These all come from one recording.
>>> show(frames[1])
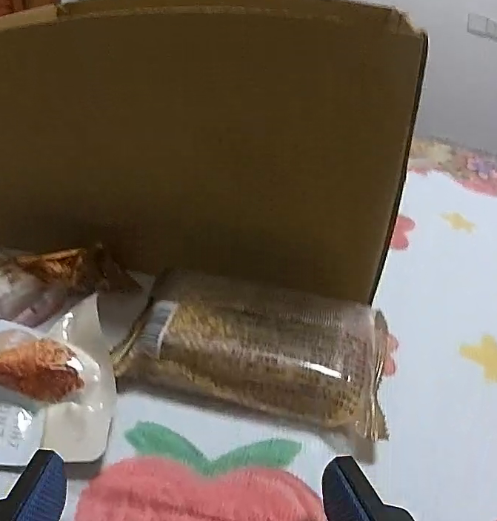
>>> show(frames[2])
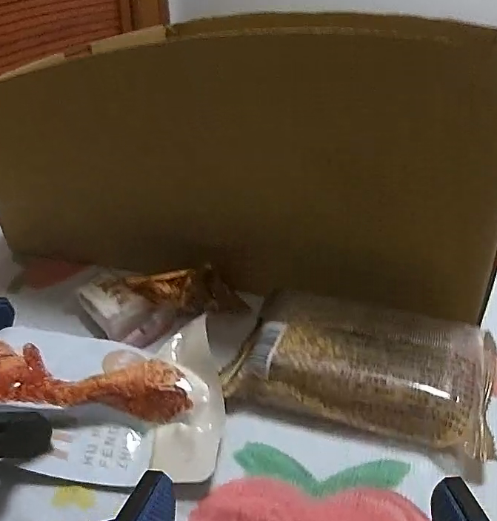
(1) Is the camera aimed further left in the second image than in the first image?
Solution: yes
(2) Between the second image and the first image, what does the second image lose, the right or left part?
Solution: right
